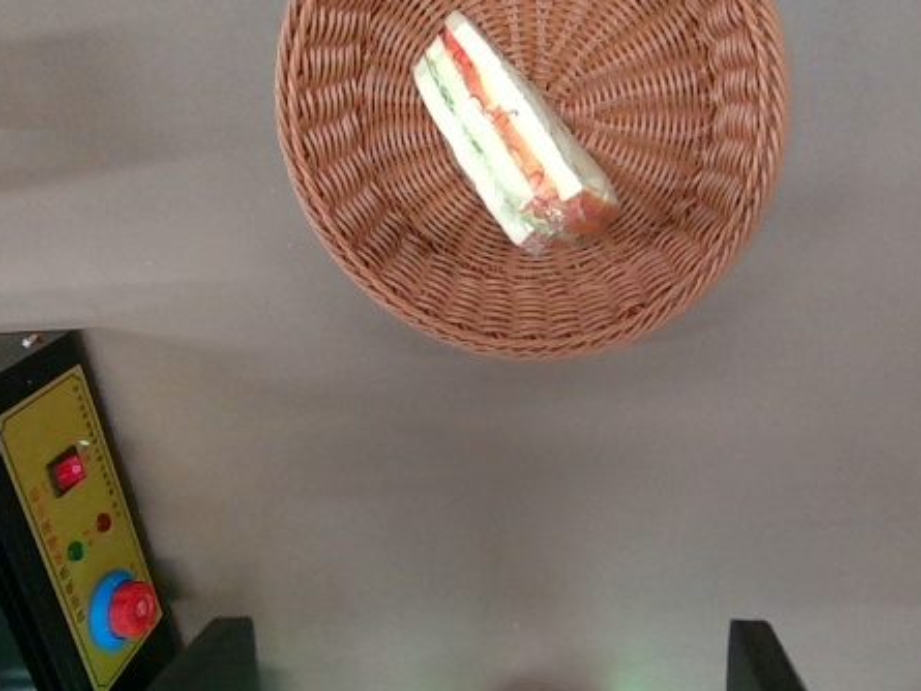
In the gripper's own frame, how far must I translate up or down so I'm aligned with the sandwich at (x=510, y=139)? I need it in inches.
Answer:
5 inches up
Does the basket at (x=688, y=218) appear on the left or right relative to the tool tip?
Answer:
right
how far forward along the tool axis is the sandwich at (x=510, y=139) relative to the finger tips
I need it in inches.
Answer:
roughly 11 inches
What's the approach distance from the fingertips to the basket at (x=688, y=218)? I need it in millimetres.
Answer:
roughly 361 millimetres
